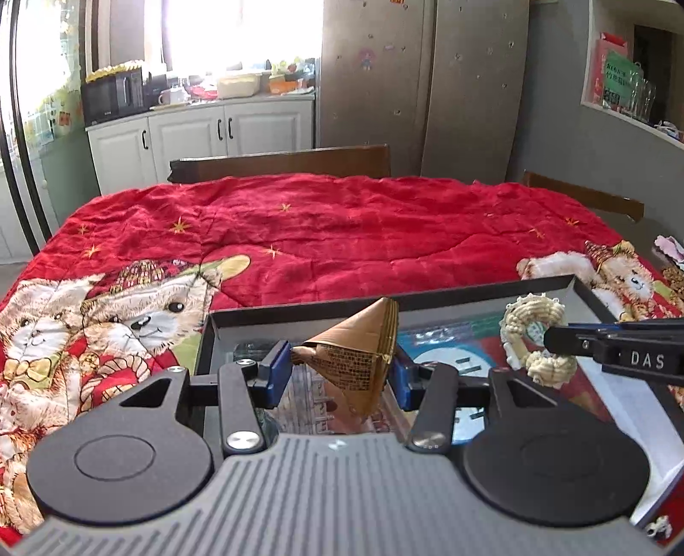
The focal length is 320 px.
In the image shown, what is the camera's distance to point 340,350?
132 mm

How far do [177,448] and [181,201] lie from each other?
400mm

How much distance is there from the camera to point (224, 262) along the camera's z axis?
301mm

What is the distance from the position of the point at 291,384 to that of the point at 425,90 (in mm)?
1276

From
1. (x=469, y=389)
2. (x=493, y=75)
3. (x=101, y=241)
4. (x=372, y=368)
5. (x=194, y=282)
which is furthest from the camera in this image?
(x=493, y=75)

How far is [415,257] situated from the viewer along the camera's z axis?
320mm

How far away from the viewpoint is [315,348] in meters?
0.14

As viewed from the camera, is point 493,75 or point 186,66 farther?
point 186,66

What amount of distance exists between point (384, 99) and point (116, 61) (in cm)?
178.5

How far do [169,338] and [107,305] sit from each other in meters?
0.09

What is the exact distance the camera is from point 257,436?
0.06 m

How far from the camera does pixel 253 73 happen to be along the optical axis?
144.7 cm

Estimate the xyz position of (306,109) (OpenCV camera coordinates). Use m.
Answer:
(-0.160, -0.809, 1.441)

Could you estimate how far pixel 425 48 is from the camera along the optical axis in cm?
99.7

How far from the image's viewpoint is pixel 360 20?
0.92m

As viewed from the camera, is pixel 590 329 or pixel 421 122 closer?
pixel 590 329

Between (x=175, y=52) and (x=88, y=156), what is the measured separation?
86.7 centimetres

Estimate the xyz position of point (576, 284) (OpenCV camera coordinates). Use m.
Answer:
(0.226, 0.012, 0.240)

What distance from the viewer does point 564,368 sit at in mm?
162

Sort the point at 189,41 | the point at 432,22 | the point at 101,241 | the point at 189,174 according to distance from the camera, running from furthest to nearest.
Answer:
the point at 189,41, the point at 432,22, the point at 189,174, the point at 101,241

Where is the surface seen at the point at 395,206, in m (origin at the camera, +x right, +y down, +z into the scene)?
(0.076, -0.086, 0.411)

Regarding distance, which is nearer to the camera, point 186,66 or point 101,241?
point 101,241

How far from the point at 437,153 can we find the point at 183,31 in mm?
1761
